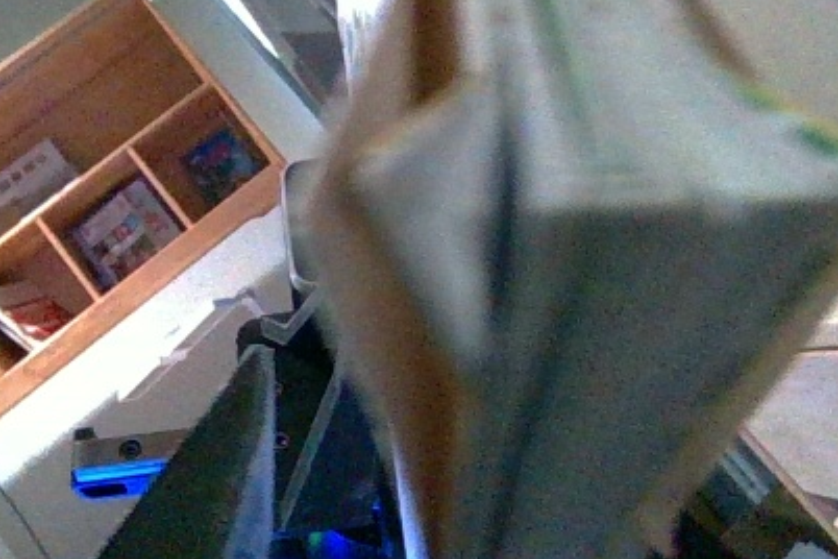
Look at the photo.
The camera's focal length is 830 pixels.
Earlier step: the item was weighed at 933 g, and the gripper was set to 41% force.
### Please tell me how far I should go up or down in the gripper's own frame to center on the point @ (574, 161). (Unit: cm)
4.2 centimetres up.

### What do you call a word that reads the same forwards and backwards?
A palindrome

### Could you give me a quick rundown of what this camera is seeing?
The view is tilted, with a large, blurry, pale object with brownish edges filling much of the middle and right. On the left there are compartmented shelves holding some books or similar flat items, above a pale surface. Dark angular parts and a bright blue glow show up toward the lower left.

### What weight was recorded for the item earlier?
933 g

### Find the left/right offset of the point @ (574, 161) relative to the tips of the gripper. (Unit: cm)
1.2 centimetres right.

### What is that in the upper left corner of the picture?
It's a shelving unit divided into compartments, with a few flat items inside.

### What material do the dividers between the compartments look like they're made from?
They look like they're made of light orange-brown wood.

